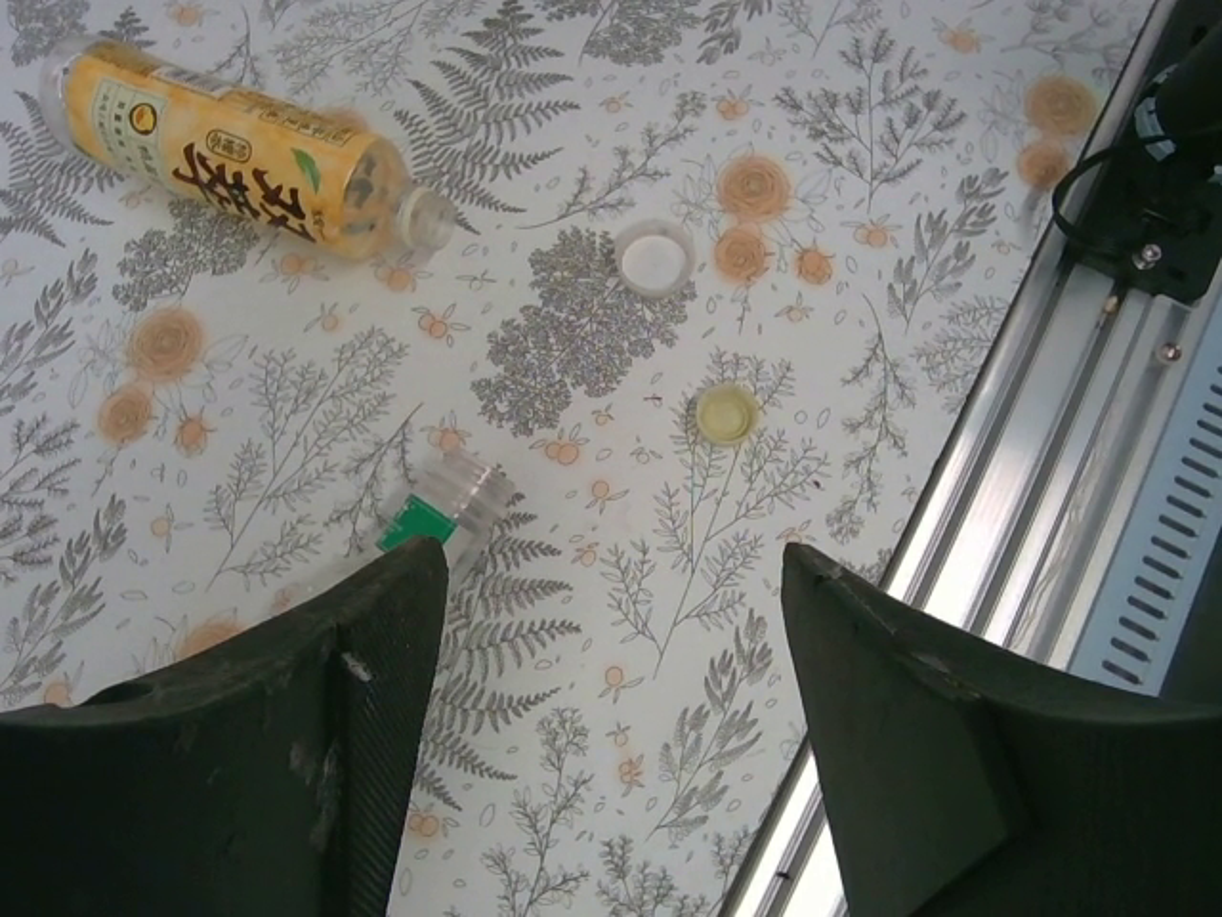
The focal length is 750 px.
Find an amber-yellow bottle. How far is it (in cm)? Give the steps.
Location: (287, 167)
Opposite edges: (42, 76), (450, 228)
Size in pixels = √((450 - 42)² + (228 - 76)²) = 435 px
True size ≈ 21.4 cm
Distance from the camera = focal length · true size / size in pixels = 750 · 21.4 / 435 = 36.9 cm
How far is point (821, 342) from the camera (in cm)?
38.6
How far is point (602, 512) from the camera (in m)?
0.367
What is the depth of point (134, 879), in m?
0.060
